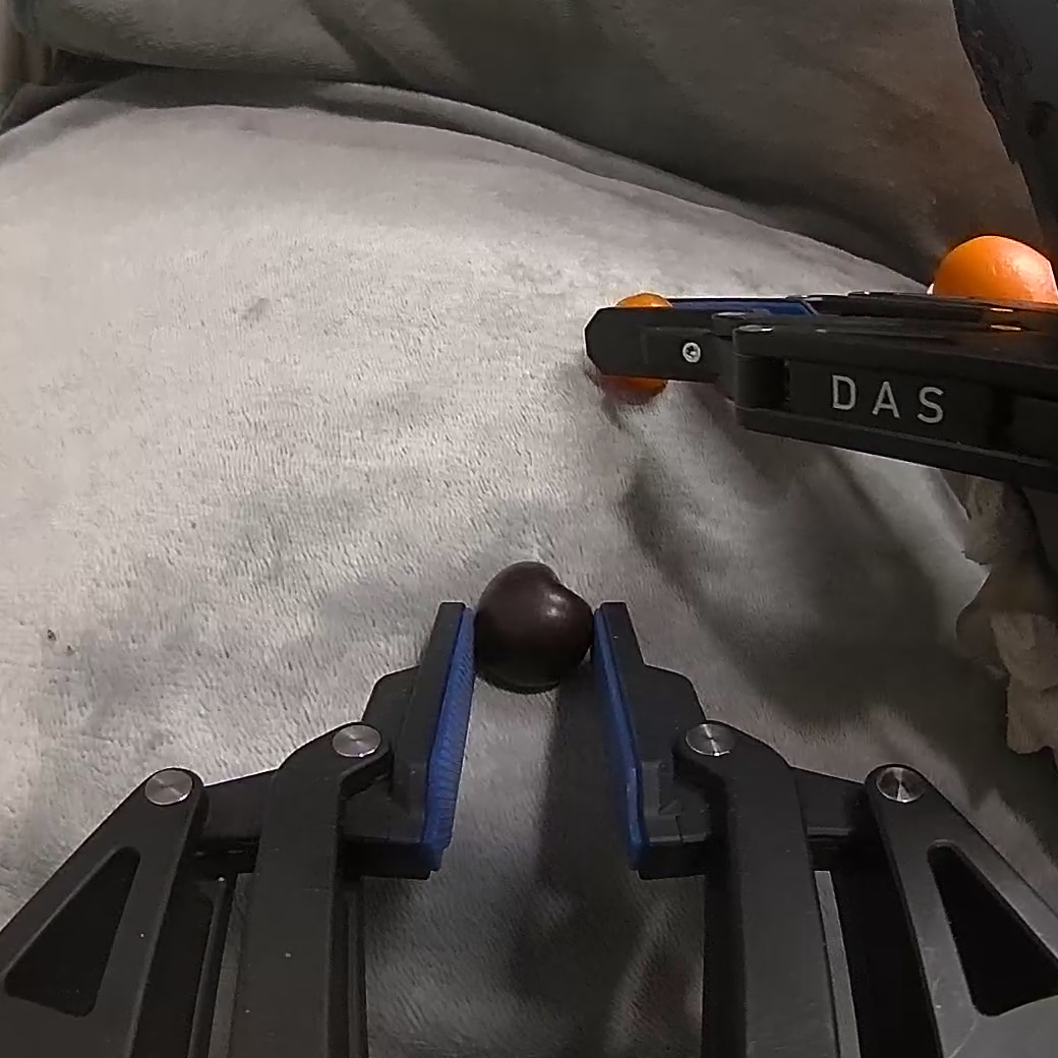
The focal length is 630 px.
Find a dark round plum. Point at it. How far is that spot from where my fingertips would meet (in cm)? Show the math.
Where the fingertips would meet: pixel (531, 623), depth ≈ 13.1 cm
Dark round plum: pixel (533, 627), depth ≈ 11.3 cm
Forward = object depth − fingertip depth = 11.3 − 13.1 = -1.8 cm
Right of the fingertips ≈ 0.0 cm
Down from the fingertips ≈ -0.4 cm
Total distance = √(forward² + right² + down²) = √((-1.8)² + 0.0² + (-0.4)²) = 1.8 cm
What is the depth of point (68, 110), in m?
0.179
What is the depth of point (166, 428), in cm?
12.8
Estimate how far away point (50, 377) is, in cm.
12.4
